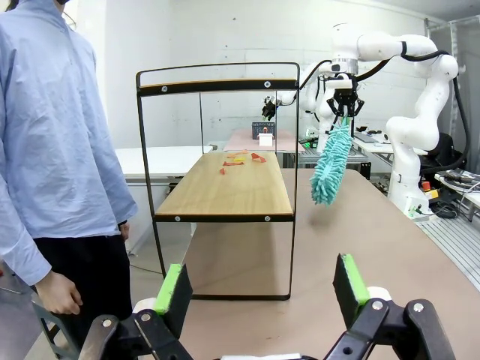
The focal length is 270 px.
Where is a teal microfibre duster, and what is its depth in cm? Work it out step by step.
Pixel: (331, 166)
Edge pixels: (320, 156), (345, 166)
Span in the image = sqrt((345 - 320)^2 + (166 - 156)^2) = 27 px
Actual span ≈ 7.3 cm
Depth = focal length * actual span / span in the image = 270 * 7.3 / 27 = 73.0 cm
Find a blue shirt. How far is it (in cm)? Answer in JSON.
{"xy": [64, 189], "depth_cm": 45.7}
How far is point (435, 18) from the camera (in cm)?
285.9
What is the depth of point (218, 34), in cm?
322.6
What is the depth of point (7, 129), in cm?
35.9
